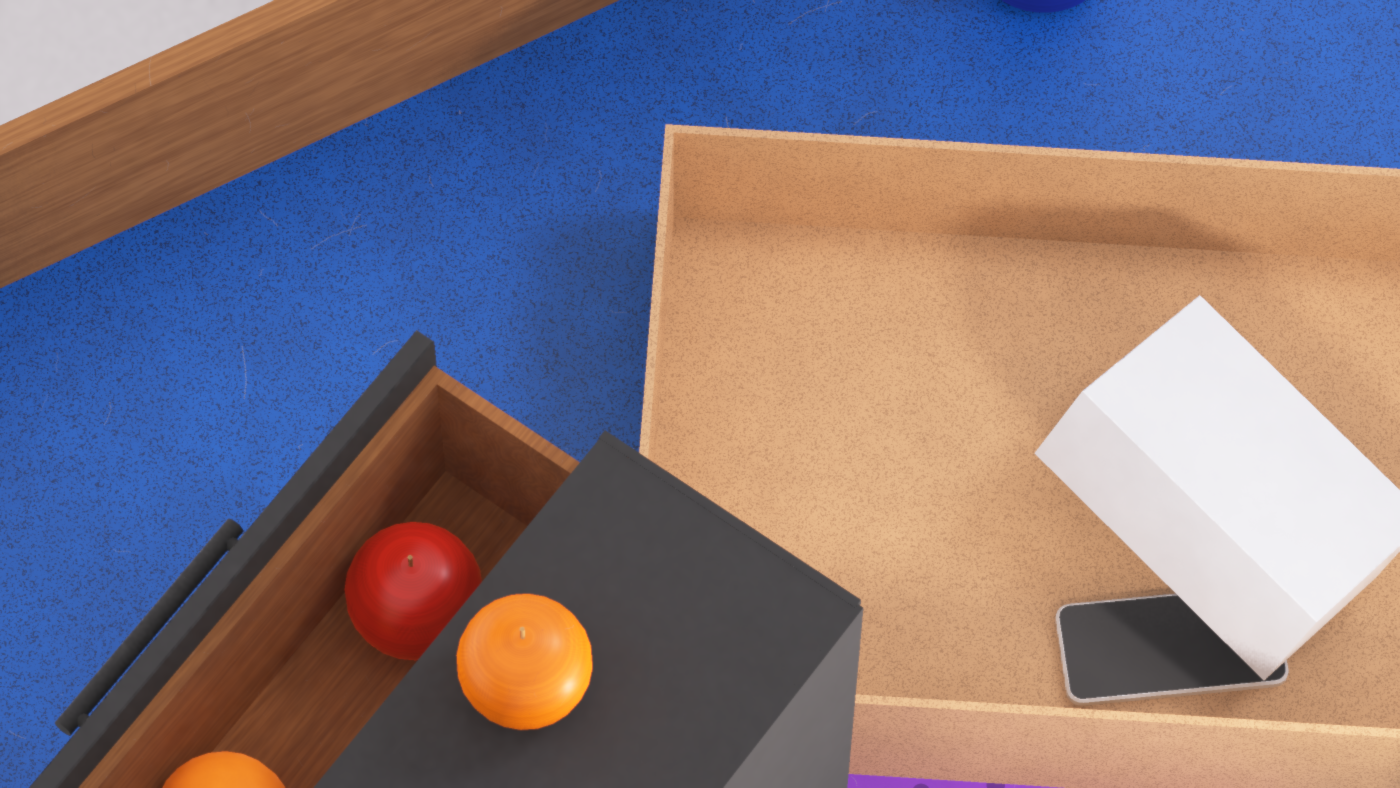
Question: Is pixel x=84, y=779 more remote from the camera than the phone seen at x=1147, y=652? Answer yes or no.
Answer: No.

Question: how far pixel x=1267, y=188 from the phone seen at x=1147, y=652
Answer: 0.32 meters.

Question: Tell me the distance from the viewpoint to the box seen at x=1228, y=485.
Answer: 3.03 meters.

